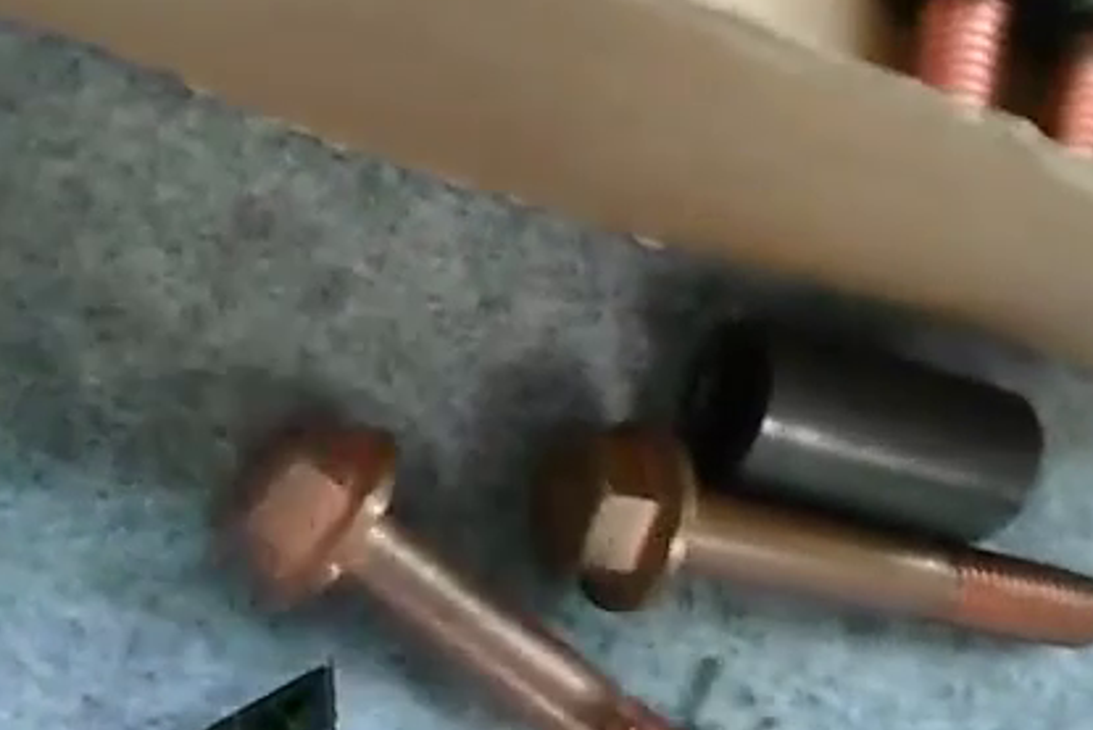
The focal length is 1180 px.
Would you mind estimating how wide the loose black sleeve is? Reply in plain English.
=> The true width of the loose black sleeve is 1.7 centimetres.
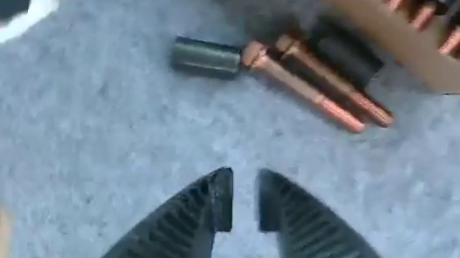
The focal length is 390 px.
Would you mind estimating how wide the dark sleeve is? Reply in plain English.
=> The true width of the dark sleeve is 1.5 centimetres.
